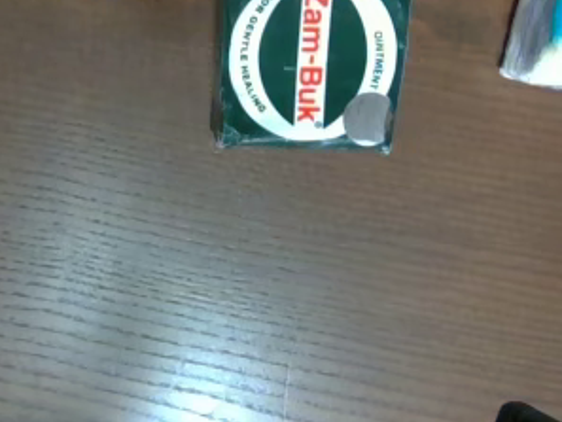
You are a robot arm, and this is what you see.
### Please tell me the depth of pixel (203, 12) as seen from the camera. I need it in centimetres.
22.1 cm.

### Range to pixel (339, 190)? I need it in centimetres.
24.5 cm.

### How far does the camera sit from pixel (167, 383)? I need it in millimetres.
258 mm.

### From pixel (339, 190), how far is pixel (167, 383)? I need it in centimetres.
10.9 cm.

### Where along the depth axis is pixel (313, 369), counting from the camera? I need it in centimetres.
26.4 cm.

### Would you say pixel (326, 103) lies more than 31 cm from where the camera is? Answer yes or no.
No.

